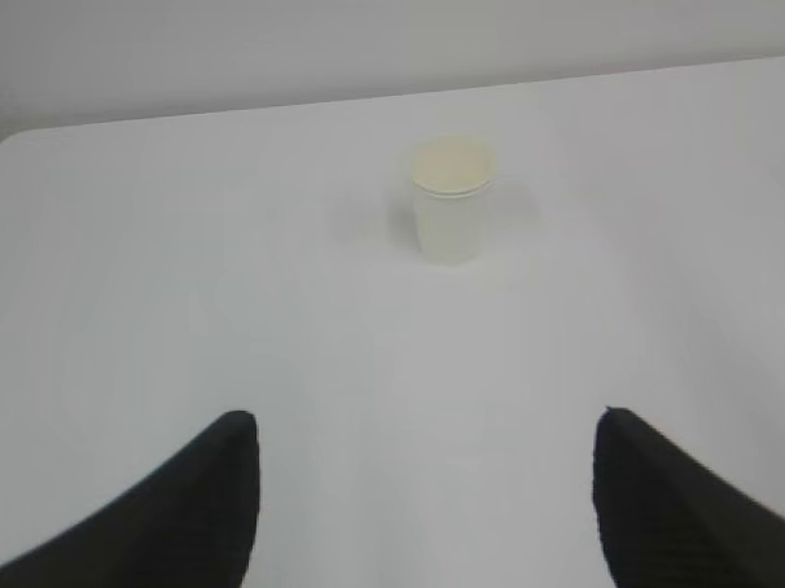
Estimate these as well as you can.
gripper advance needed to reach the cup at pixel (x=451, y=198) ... 36.4 cm
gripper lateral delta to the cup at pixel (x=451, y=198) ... 2.2 cm to the right
